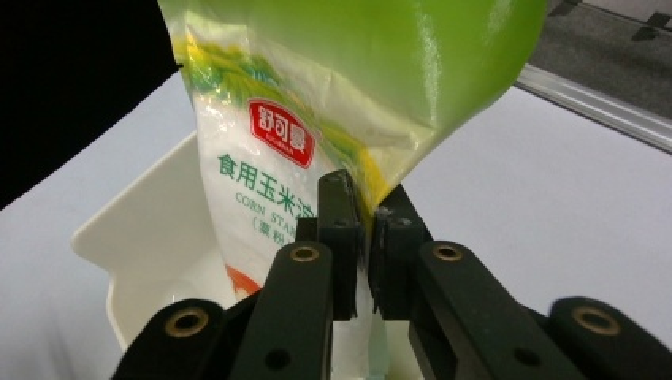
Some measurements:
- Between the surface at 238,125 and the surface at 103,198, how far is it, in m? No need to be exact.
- approx 0.26 m
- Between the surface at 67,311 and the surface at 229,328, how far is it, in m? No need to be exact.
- approx 0.30 m
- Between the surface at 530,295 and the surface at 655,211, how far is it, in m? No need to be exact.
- approx 0.09 m
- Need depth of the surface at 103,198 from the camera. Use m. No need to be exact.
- Depth: 0.32 m.
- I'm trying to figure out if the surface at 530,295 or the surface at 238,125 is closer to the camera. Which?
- The surface at 238,125.
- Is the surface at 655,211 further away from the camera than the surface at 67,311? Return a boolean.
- false
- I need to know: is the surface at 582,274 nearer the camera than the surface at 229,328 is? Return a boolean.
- false
